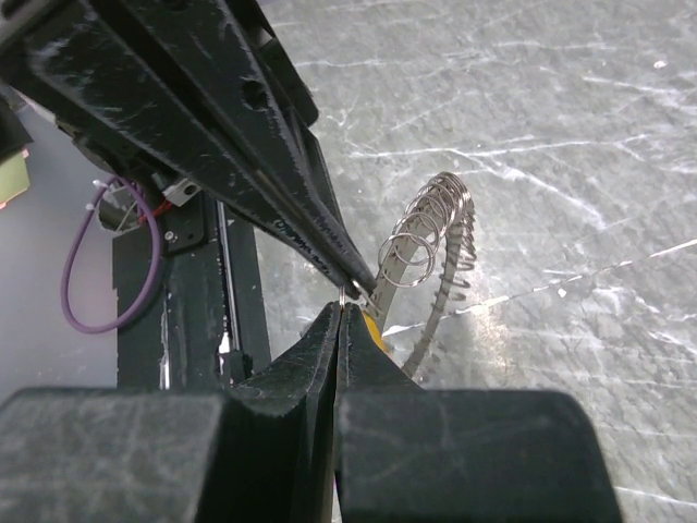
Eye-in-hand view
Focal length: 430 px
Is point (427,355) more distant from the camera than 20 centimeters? Yes.
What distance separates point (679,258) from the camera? 33.7 centimeters.
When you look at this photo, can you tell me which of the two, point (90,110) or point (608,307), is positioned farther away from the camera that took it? Point (608,307).
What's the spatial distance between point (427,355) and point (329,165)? 22.5 centimeters.
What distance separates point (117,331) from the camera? 43.2 centimeters.
